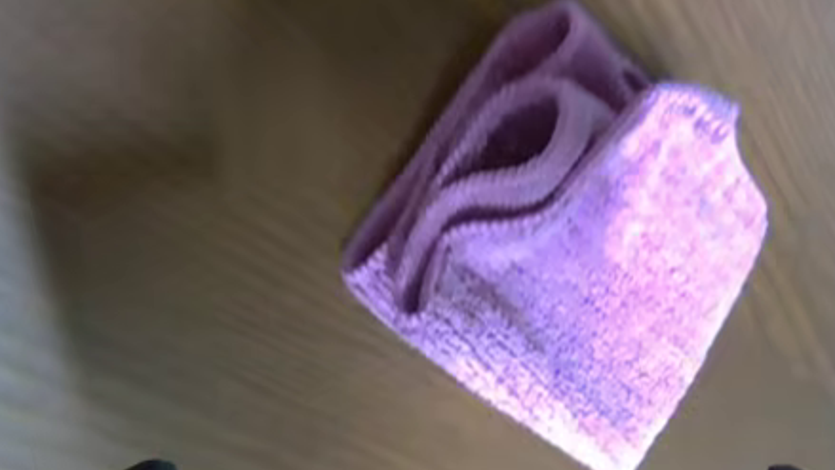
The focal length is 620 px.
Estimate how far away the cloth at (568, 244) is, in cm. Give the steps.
Real span ≈ 9.7 cm
Edge pixels: (469, 387), (681, 84)
Span in pixels = √((681 − 469)² + (387 − 84)²) = 370 px
Depth = focal length × real span / span in pixels = 620 × 9.7 / 370 = 16.3 cm
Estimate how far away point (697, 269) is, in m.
0.214
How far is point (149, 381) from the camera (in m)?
0.153
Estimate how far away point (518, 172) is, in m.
0.153
